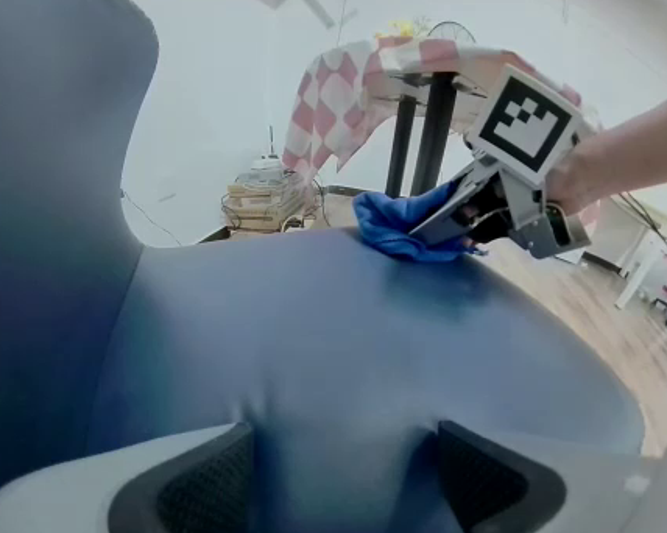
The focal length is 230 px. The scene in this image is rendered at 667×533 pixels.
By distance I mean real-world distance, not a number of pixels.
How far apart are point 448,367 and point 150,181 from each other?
105.3 cm

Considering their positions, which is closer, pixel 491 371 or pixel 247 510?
pixel 247 510

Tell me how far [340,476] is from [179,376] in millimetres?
103

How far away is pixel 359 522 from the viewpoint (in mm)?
59

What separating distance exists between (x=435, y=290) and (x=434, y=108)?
2.014 ft

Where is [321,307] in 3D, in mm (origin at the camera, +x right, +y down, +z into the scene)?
(-9, 30, 167)

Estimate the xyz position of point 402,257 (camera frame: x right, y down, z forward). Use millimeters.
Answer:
(71, -10, 237)

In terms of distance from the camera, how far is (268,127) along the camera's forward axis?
1423 millimetres

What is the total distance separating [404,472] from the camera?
0.076 metres

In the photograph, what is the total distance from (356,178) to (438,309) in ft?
7.499

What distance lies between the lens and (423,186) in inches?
26.89

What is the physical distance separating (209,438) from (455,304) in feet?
0.618

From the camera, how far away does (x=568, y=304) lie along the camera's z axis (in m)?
1.075

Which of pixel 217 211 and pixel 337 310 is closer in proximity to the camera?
pixel 337 310

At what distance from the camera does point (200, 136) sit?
936mm

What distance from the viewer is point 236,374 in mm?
117

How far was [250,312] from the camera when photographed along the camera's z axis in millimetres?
160

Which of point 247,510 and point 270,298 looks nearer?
point 247,510

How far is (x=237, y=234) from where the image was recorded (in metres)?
1.148

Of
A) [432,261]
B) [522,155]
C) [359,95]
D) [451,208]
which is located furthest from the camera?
[359,95]

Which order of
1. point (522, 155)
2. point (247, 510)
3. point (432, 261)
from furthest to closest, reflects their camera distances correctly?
1. point (432, 261)
2. point (522, 155)
3. point (247, 510)

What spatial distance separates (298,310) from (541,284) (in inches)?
70.11

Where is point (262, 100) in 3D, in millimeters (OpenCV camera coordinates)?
(-425, -1005, 1284)
